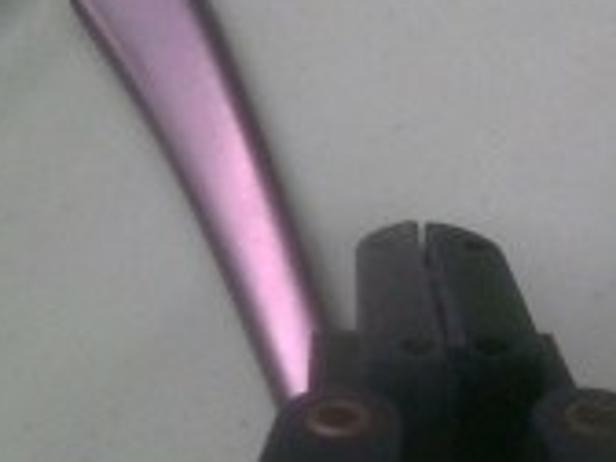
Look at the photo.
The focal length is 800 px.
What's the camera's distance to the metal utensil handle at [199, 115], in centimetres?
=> 12.2 cm
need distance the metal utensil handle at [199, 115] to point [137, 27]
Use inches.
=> 0.7 in
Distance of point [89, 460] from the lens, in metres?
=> 0.114 m
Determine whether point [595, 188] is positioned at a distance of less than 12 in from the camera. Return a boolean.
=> true
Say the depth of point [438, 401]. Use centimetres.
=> 7.5 cm
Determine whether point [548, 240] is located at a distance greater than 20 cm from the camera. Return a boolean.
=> false
